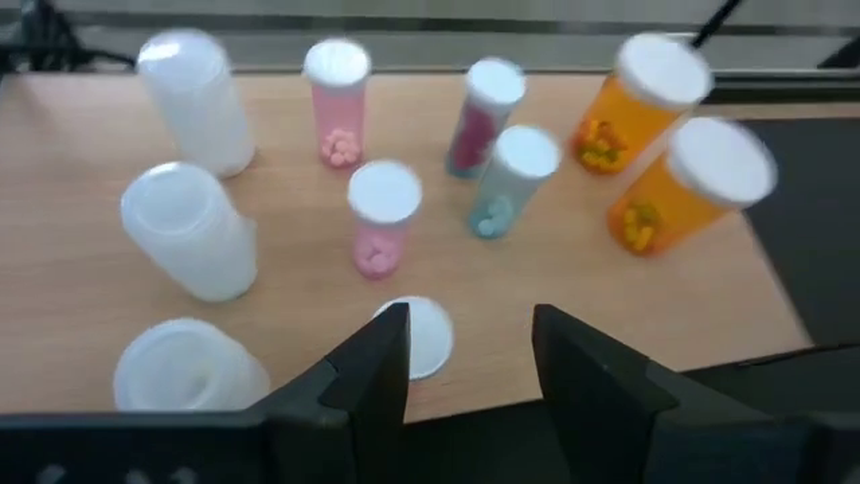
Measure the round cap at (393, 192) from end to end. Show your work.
Actual size ≈ 2.6 cm
Endpoints: (348, 192), (421, 192)
Size in pixels = 421 − 348 = 73 px
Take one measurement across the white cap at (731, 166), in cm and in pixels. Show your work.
Actual size ≈ 4.7 cm
Endpoints: (674, 133), (771, 190)
Size in pixels = √((771 − 674)² + (190 − 133)²) = 113 px
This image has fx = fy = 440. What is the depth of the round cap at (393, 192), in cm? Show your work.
Distance from the camera = focal length × actual size / size in pixels = 440 × 2.6 / 73 = 15.7 cm
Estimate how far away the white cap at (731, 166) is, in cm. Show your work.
Distance from the camera = focal length × actual size / size in pixels = 440 × 4.7 / 113 = 18.3 cm
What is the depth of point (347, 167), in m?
0.230
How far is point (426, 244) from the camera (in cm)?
21.9
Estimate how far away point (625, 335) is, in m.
0.216
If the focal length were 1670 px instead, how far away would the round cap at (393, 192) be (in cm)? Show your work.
Distance from the camera = focal length × actual size / size in pixels = 1670 × 2.6 / 73 = 59.5 cm
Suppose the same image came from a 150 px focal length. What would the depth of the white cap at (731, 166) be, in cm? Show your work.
Distance from the camera = focal length × actual size / size in pixels = 150 × 4.7 / 113 = 6.2 cm
